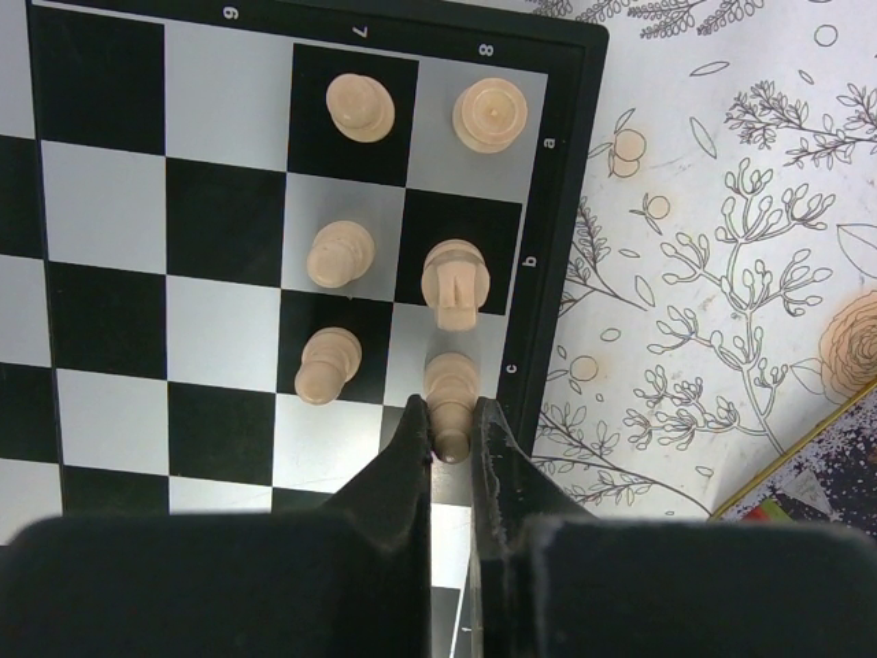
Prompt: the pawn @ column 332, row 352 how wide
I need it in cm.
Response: Approximately 1.4 cm.

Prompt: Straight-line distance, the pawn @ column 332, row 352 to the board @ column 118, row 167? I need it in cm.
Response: Approximately 7.4 cm.

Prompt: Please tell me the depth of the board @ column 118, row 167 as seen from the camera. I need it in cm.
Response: Approximately 15.4 cm.

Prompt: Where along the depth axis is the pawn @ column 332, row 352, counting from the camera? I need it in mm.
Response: Approximately 155 mm.

